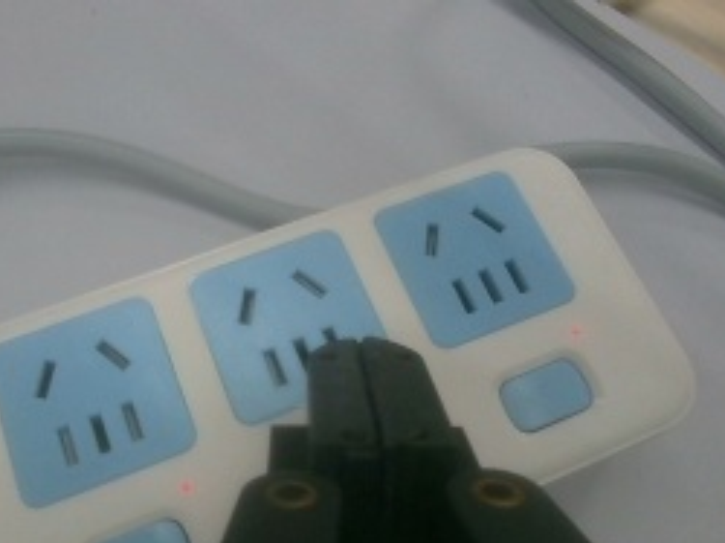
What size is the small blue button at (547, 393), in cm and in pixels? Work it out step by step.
True span ~ 1.7 cm
Edges: (508, 411), (583, 379)
Span in pixels = sqrt((583 - 508)**2 + (411 - 379)**2) = 82 px
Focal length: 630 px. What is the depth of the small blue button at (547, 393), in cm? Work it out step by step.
Distance = focal length * true span / span in pixels = 630 * 1.7 / 82 = 13.1 cm
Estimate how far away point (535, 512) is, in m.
0.068
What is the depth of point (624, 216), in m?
0.176
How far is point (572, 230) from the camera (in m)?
0.140
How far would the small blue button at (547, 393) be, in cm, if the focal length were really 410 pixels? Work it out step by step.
Distance = focal length * true span / span in pixels = 410 * 1.7 / 82 = 8.5 cm
